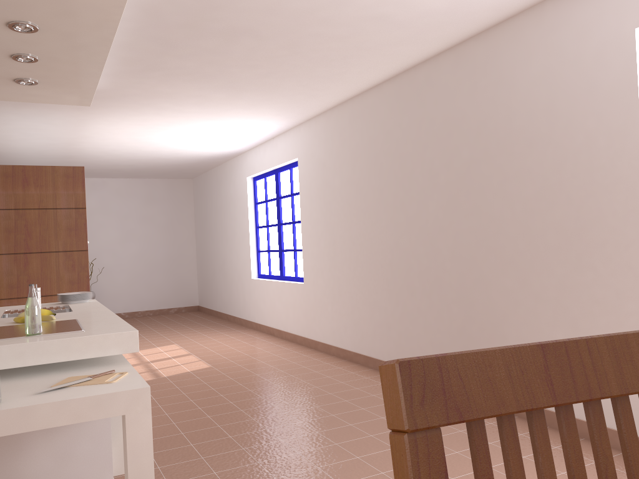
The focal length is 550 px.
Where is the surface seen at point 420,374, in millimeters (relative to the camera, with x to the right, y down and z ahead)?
(80, 107, 440)

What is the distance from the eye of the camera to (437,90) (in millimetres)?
4083

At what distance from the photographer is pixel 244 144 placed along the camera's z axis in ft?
23.7

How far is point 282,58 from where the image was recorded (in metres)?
3.98

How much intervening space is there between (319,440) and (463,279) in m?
1.51

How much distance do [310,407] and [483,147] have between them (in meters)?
2.15

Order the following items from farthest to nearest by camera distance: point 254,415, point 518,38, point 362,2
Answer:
point 254,415 > point 518,38 > point 362,2

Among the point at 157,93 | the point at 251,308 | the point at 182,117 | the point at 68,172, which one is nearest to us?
the point at 157,93

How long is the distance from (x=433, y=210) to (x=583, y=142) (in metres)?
1.33

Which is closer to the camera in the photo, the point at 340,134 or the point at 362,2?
the point at 362,2

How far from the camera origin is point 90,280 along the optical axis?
9624 millimetres

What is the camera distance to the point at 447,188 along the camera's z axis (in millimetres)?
4029

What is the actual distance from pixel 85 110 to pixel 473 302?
386cm

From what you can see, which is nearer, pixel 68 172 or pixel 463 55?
pixel 463 55

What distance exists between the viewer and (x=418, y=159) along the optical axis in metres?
4.32

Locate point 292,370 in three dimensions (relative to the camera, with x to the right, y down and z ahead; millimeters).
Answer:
(-251, 1207, 5111)

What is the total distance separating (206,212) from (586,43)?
7.56 metres

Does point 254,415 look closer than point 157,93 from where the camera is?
Yes

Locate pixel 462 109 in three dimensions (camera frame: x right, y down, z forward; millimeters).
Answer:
(994, -907, 3858)

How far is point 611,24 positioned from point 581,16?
0.20 metres

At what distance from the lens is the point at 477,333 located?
12.5 feet

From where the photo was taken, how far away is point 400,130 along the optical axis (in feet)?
14.8

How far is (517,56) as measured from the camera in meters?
3.40
